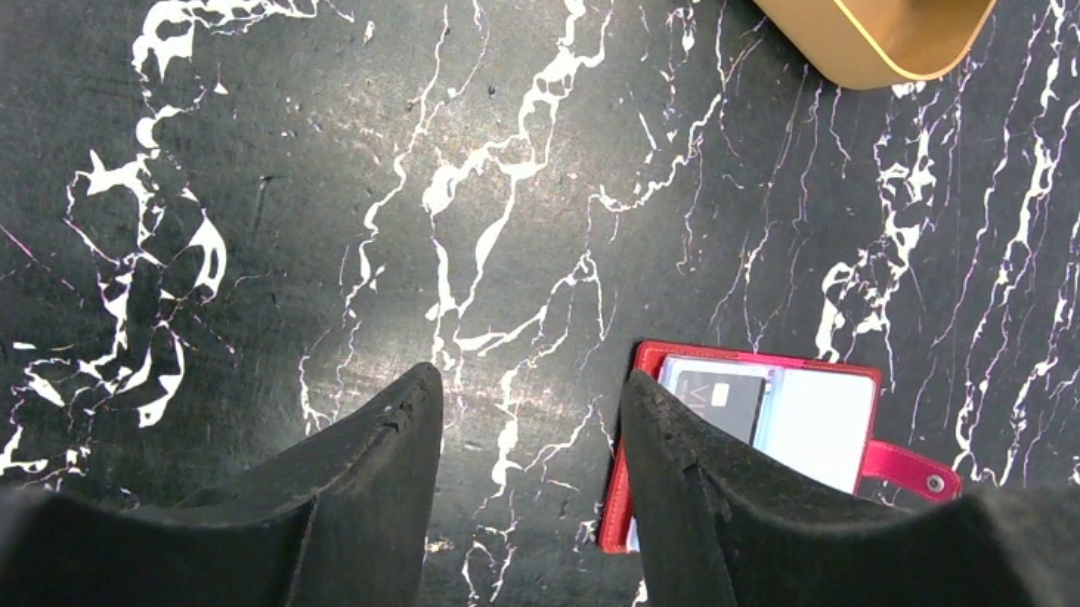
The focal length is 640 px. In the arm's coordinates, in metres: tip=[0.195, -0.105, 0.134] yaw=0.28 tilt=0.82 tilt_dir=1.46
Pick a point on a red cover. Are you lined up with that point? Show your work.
Red cover: pixel (893, 464)
Where the gripper would land if lowered vertically: (420, 311)
Error right in the picture: about 0.263 m
Error up in the picture: about -0.099 m
Picture right, in the arm's axes = (cos(yaw), sin(yaw)) = (cos(0.28), sin(0.28)) = (0.961, 0.276)
Picture up, in the arm's axes = (-sin(yaw), cos(yaw)) = (-0.276, 0.961)
Move = error right * picture right + error up * picture up = 0.263 * (0.961, 0.276) + (-0.099) * (-0.276, 0.961) = (0.280, -0.023) m
Goal = tip + move = (0.195, -0.105) + (0.280, -0.023) = (0.475, -0.128) m
Distance to move = sqrt(0.280^2 + (-0.023)^2) = 0.281 m
Lined up (within 0.02 m)? 0.281 >= 0.02, so no
